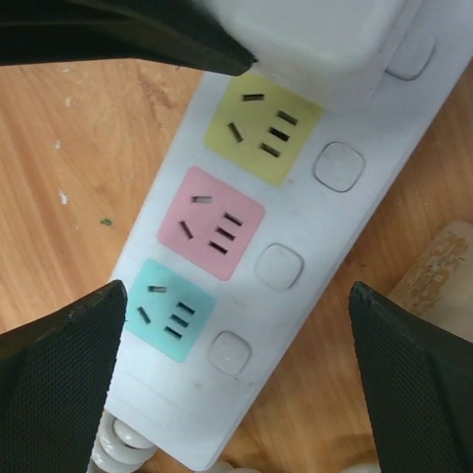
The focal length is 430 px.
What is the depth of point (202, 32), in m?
0.09
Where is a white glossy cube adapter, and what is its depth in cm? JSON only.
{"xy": [322, 43], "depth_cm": 8.4}
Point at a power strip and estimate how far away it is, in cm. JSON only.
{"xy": [279, 171], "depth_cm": 15.2}
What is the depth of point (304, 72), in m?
0.10
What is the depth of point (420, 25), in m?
0.13
